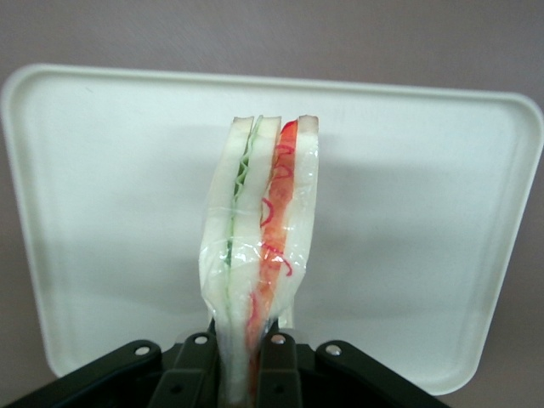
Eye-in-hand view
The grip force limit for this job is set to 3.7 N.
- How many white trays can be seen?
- One white tray
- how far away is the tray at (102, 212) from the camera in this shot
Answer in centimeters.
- roughly 25cm
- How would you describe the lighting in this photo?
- Fairly dim, with soft shadows
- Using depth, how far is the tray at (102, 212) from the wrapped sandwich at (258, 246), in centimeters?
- roughly 18cm
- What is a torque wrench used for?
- It is used to tighten nuts and bolts to a set torque.
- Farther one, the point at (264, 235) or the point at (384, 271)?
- the point at (384, 271)
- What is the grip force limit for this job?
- The grip force limit is 3.7 N.
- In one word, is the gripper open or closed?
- Closed
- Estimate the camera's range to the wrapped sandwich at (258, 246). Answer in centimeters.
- roughly 13cm
